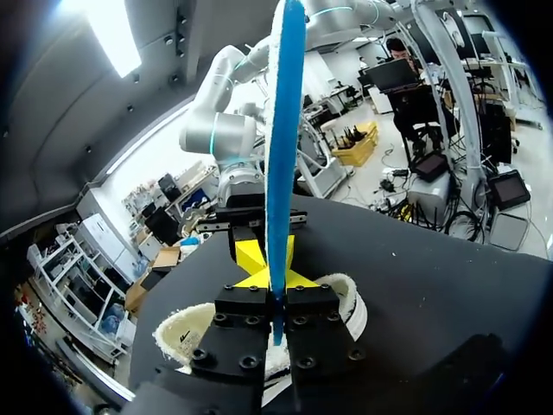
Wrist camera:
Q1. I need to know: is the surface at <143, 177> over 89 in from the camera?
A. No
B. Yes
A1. B. Yes

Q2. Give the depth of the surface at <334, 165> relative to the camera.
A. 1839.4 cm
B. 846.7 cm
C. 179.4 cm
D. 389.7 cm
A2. C. 179.4 cm

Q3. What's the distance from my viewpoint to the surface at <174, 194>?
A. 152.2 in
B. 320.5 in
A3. A. 152.2 in

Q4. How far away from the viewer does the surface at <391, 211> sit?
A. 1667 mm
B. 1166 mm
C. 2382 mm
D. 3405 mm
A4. B. 1166 mm

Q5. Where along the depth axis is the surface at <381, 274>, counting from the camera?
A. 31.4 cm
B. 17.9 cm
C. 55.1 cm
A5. B. 17.9 cm

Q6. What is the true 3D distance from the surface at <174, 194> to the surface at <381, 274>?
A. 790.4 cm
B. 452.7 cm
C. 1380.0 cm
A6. B. 452.7 cm

